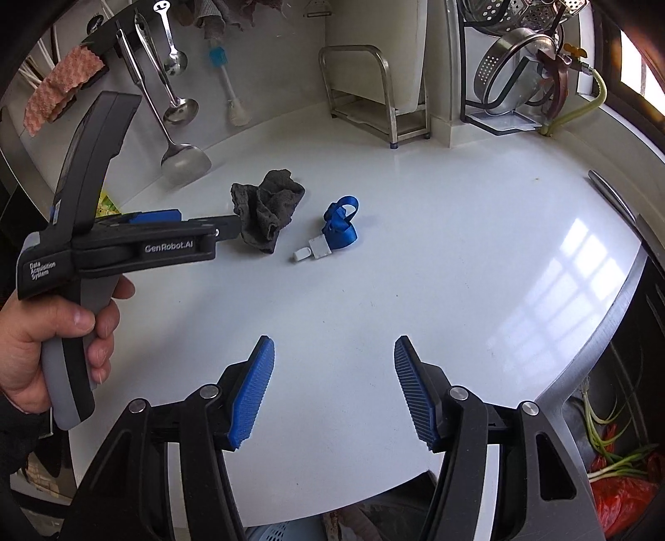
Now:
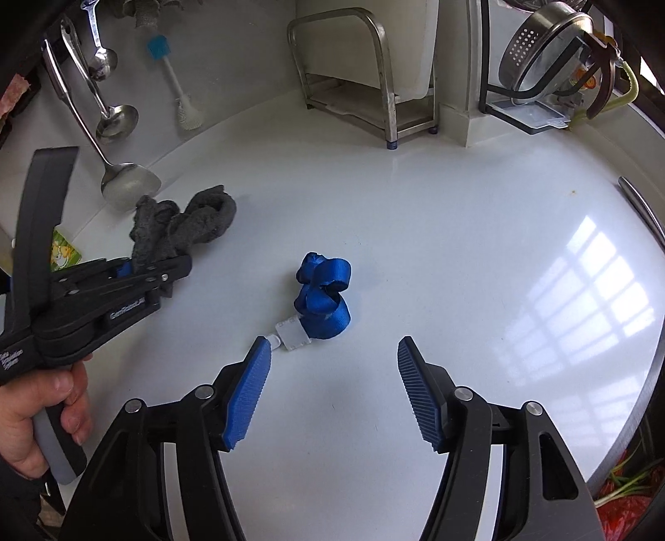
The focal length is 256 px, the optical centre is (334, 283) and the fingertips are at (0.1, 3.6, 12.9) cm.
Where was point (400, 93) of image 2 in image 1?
[399, 108]
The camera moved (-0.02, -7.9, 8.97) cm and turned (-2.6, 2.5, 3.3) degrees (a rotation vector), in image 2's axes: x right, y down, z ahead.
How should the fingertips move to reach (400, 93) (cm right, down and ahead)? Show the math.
Same point in image 1: (399, 108)
Lens distortion: too large to triangulate
Depth ~ 19.1 cm
Right of the camera ~ 6.4 cm
Down from the camera ~ -18.4 cm
Offset = (right, down, depth) - fingertips = (6.4, -18.4, 19.1) - (0.1, 3.6, 12.9) = (6.3, -22.0, 6.2) cm
Between the fingers? no
